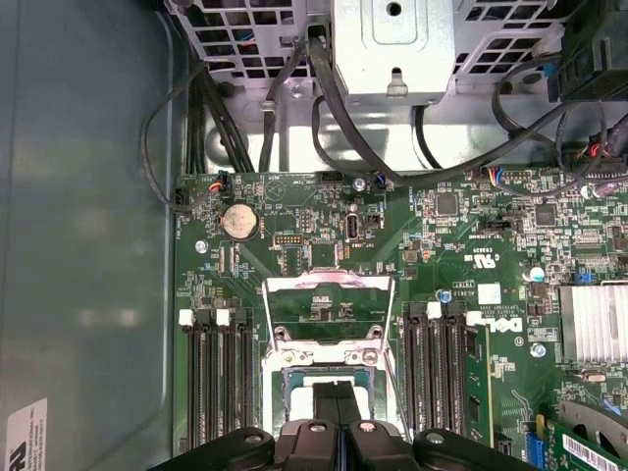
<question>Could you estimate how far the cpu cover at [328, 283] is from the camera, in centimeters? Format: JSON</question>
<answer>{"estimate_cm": 22.6}</answer>
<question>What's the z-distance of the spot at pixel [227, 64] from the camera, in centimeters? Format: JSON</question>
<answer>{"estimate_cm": 22.9}</answer>
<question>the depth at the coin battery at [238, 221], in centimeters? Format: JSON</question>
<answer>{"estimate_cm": 22.7}</answer>
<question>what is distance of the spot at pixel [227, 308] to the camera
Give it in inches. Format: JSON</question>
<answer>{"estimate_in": 8.4}</answer>
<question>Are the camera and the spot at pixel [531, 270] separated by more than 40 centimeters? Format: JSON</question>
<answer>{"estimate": false}</answer>
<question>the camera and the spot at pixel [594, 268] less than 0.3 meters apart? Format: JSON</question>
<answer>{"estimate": true}</answer>
